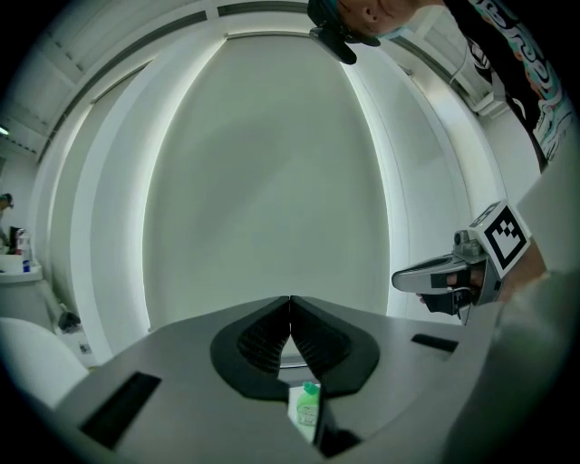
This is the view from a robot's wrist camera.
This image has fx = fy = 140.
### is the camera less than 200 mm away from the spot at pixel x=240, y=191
no

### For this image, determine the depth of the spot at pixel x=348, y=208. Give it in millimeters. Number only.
394

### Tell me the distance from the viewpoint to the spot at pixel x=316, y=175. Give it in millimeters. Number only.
393

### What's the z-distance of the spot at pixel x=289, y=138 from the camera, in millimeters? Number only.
394

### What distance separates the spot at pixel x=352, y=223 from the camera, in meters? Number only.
0.392

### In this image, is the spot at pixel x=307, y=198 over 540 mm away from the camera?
no

